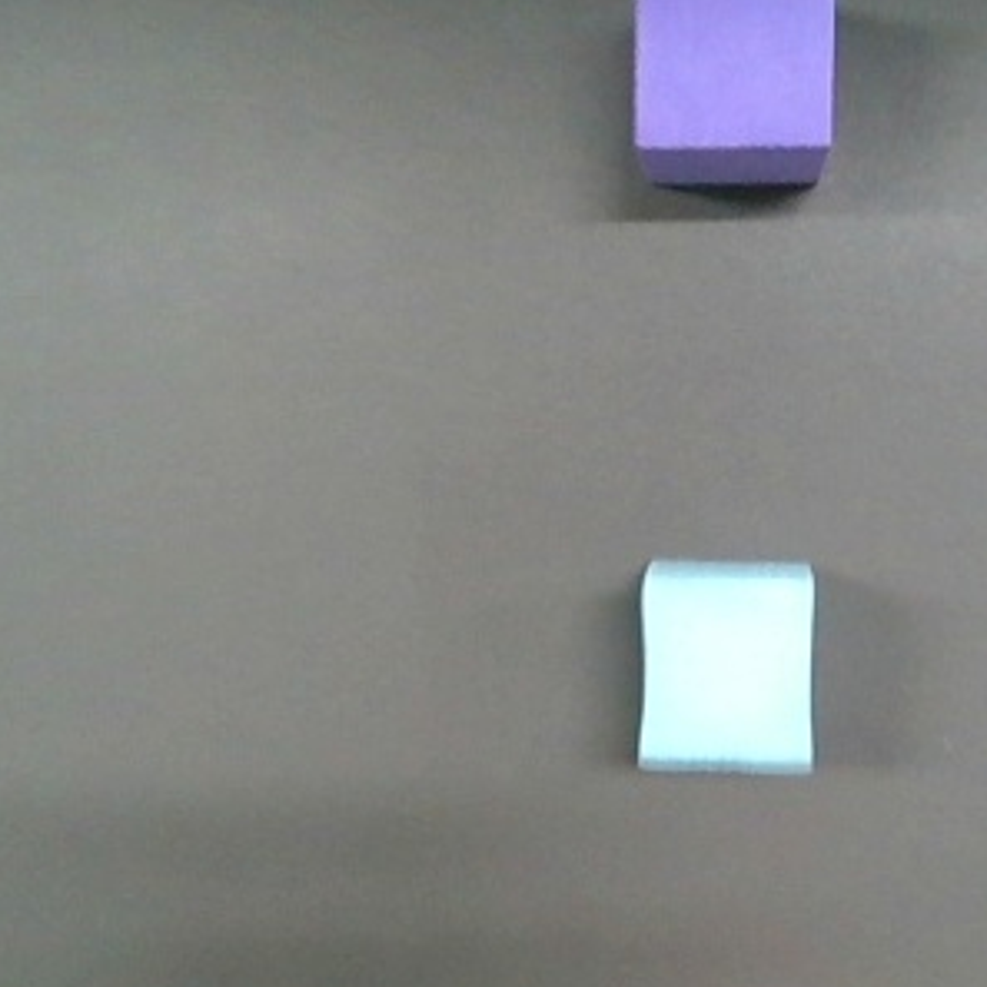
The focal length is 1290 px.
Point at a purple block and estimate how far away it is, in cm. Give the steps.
Pixel: (732, 61)
Endpoints: (633, 63), (835, 63)
Apparent size = 835 − 633 = 202 px
Actual size ≈ 6.3 cm
Depth = focal length × actual size / apparent size = 1290 × 6.3 / 202 = 40.2 cm
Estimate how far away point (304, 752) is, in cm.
50.9
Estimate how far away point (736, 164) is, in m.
0.430
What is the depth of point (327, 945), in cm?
52.1
